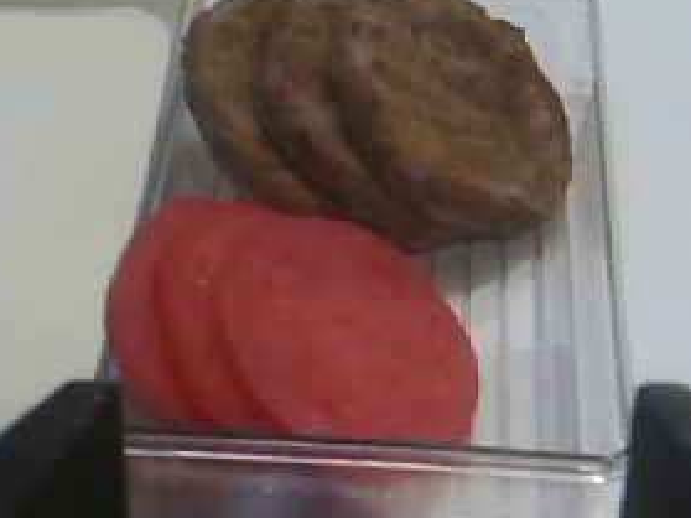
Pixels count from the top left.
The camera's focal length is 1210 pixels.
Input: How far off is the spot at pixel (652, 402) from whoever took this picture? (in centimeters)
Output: Maybe 11 cm.
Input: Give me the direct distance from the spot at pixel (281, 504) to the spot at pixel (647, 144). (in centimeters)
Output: Around 19 cm.
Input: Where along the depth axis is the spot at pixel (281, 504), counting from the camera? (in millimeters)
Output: 321 mm from the camera.
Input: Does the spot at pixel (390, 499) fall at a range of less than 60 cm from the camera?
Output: yes
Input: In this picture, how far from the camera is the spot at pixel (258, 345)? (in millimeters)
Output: I'd estimate 308 mm.
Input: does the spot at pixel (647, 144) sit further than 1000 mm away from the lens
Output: no
